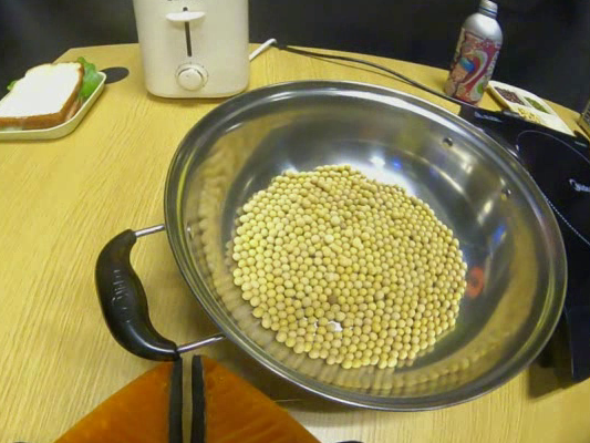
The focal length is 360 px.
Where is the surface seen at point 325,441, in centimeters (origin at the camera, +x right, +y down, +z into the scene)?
(2.8, 13.9, 16.6)

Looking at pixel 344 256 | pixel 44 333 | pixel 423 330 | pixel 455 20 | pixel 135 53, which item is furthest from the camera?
pixel 455 20

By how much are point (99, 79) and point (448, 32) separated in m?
0.66

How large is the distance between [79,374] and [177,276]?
98 mm

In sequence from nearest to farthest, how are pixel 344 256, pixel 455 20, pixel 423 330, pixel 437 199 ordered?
1. pixel 423 330
2. pixel 344 256
3. pixel 437 199
4. pixel 455 20

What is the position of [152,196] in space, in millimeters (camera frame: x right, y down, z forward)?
(-115, -23, 270)

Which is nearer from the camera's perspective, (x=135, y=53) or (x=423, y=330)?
(x=423, y=330)

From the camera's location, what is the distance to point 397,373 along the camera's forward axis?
0.621 feet

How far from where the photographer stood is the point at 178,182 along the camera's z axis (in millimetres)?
193

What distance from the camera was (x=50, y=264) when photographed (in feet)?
0.68

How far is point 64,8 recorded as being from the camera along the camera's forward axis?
44.4 cm

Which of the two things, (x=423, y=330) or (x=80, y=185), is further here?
(x=80, y=185)

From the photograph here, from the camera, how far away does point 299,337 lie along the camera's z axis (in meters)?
0.20

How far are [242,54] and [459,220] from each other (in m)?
0.29

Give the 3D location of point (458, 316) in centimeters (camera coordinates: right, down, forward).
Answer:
(12.2, 7.4, 22.8)

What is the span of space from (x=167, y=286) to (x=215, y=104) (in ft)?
0.84

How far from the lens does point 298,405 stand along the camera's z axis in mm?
178

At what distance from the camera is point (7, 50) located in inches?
17.88

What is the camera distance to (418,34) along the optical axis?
59.4 centimetres

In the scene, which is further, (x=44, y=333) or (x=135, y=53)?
(x=135, y=53)

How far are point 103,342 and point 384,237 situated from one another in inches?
8.33

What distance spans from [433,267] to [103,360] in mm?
235

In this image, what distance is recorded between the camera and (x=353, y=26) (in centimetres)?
57.6
